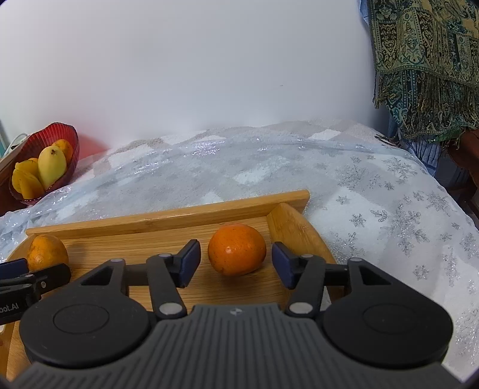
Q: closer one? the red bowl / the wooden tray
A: wooden tray
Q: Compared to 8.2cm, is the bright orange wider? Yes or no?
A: No
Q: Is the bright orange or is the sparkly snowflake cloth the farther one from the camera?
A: sparkly snowflake cloth
